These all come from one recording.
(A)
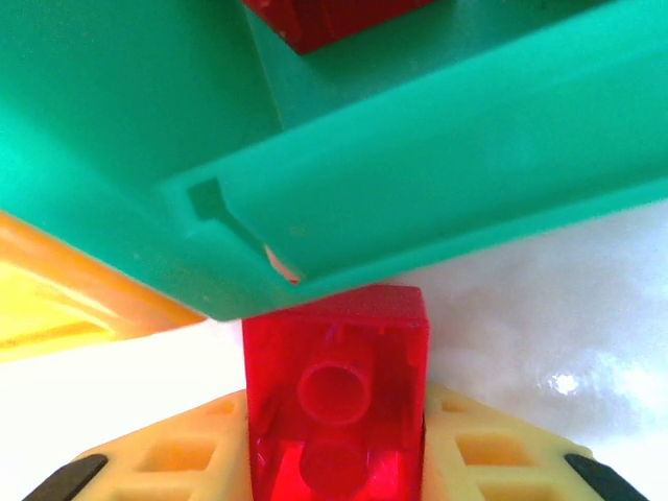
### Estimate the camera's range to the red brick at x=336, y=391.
It's roughly 0.07 m from the lens.

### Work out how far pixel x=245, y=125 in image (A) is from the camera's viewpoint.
Its depth is about 0.07 m.

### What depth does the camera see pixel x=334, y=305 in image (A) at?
About 0.07 m.

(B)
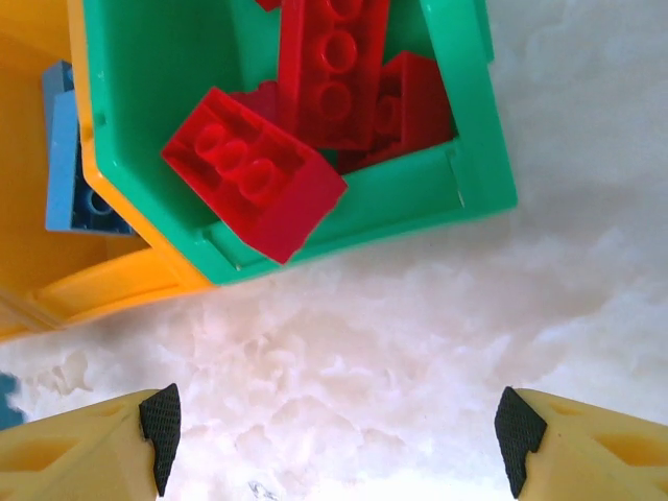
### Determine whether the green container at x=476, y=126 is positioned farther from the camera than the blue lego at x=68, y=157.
no

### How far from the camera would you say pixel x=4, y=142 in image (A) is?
I'd estimate 0.03 m.

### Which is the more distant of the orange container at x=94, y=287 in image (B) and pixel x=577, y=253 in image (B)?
The farther one is the orange container at x=94, y=287 in image (B).

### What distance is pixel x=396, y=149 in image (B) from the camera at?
Depth: 0.14 m.

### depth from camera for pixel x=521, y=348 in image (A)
Roughly 0.09 m from the viewpoint.

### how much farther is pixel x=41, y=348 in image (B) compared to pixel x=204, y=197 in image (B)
Looks like 0.16 m.

